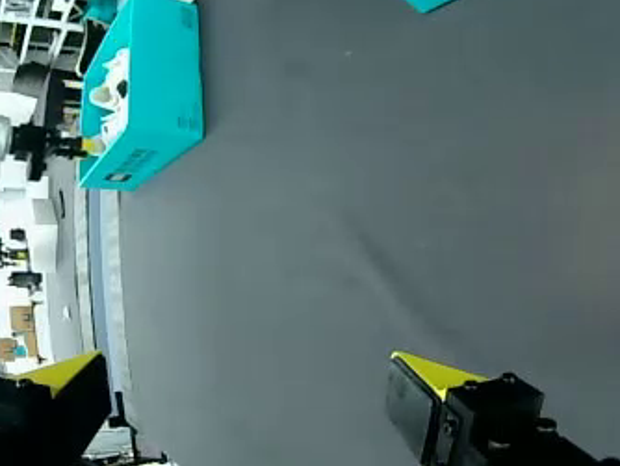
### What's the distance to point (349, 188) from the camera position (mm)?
about 411 millimeters

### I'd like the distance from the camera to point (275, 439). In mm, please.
about 493 millimeters

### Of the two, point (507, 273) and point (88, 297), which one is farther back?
point (88, 297)

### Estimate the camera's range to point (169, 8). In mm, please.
about 611 millimeters

